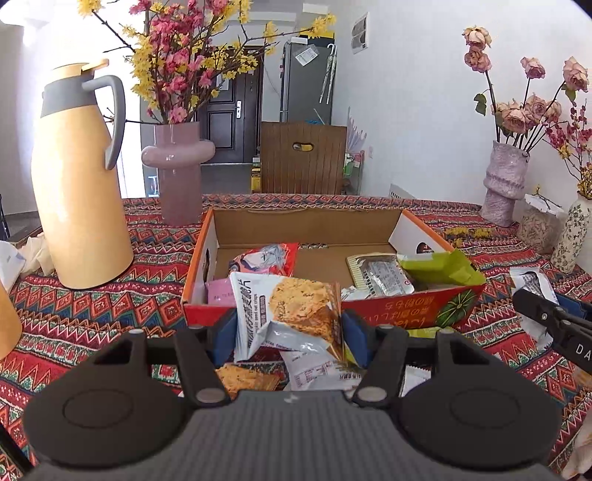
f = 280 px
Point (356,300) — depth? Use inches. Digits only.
9.1

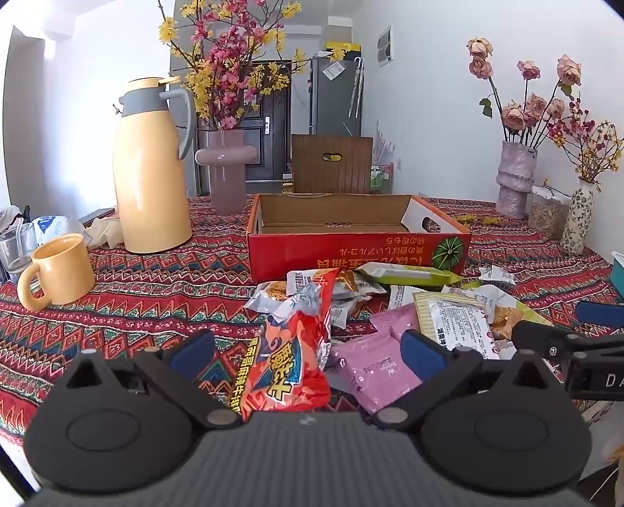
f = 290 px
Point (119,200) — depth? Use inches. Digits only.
16.7

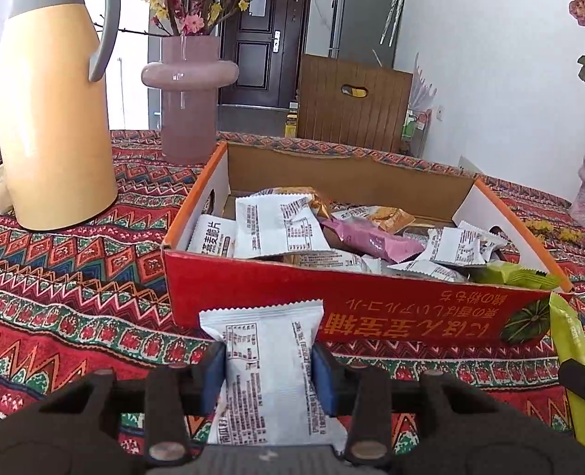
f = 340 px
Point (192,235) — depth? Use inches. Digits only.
9.5

